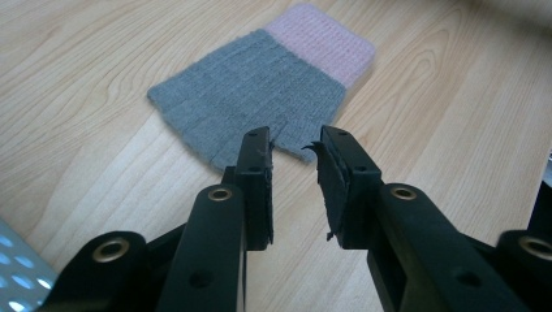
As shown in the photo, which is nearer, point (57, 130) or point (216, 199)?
point (216, 199)

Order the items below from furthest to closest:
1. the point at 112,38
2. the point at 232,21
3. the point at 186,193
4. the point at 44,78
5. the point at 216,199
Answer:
the point at 232,21, the point at 112,38, the point at 44,78, the point at 186,193, the point at 216,199

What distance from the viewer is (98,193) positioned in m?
0.16

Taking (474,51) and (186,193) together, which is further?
(474,51)

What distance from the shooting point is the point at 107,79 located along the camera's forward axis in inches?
7.69

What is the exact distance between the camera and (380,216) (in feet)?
0.24

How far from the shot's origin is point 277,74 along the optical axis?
20.1cm

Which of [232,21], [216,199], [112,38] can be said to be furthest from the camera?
[232,21]

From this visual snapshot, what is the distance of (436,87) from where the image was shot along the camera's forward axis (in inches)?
9.06

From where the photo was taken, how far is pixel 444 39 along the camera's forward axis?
0.26 meters

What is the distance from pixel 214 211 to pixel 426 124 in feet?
0.64

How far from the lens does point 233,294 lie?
4.9 cm

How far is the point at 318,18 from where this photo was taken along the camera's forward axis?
222mm

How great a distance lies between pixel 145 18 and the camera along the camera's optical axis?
22.5 centimetres

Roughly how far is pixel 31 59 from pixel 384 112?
0.838ft

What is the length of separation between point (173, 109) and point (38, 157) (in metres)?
0.08

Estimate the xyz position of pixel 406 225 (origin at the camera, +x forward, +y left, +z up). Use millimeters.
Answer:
(63, -30, -16)

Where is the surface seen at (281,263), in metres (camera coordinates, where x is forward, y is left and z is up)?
(0.157, -0.004, -0.060)

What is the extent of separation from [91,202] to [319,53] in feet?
0.59

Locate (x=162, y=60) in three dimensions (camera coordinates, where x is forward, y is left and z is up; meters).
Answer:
(0.209, 0.084, 0.071)

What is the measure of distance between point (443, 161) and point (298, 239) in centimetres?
12.0

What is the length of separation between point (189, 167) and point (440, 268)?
0.15m
